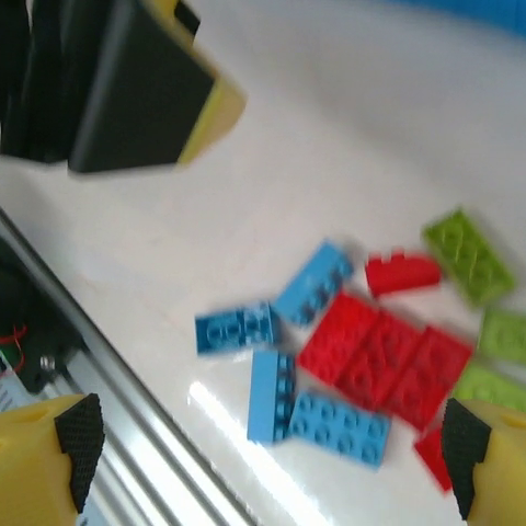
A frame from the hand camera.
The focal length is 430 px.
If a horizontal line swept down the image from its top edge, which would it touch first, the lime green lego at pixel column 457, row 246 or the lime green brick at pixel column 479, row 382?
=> the lime green lego
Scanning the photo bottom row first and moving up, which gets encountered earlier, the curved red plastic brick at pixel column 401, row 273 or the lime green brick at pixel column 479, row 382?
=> the lime green brick
